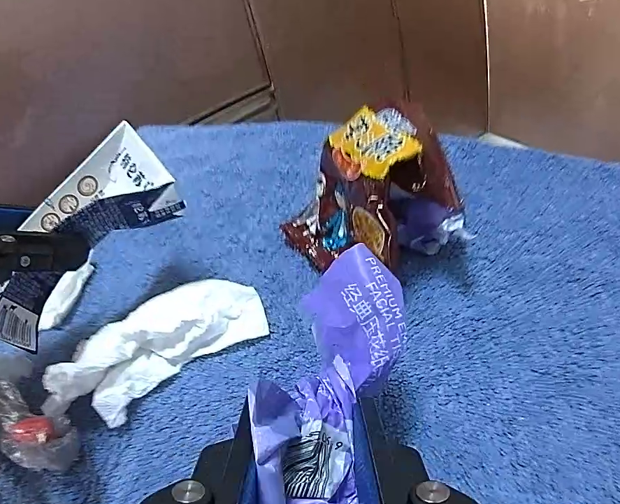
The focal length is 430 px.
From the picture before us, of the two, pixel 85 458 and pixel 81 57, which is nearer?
pixel 85 458

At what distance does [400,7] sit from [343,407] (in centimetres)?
78.3

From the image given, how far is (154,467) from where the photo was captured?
16.4 cm

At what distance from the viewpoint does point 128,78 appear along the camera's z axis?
1.602 feet

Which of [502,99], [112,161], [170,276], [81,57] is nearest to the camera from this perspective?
[112,161]

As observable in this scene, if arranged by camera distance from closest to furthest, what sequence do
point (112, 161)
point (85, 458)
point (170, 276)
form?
1. point (85, 458)
2. point (112, 161)
3. point (170, 276)

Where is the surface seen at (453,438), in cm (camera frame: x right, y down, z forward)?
(5.6, 7.0, 14.8)

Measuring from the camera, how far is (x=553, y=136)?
2.894ft

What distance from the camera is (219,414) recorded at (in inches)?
7.04

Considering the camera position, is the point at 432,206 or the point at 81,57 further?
the point at 81,57

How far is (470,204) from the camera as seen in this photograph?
246mm

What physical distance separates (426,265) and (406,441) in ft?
0.313

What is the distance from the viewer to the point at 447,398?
0.162m

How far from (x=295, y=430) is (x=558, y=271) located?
16.3cm

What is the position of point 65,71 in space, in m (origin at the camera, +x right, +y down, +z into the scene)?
(-0.292, -0.226, 0.431)

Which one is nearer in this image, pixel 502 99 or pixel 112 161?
pixel 112 161

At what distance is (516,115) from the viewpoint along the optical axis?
36.85 inches

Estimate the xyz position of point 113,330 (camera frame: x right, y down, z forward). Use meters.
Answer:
(-0.100, 0.038, 0.202)

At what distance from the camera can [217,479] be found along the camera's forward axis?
77 millimetres

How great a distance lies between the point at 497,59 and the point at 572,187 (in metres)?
0.814

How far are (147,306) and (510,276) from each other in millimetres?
186

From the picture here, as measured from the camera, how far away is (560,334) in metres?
0.169
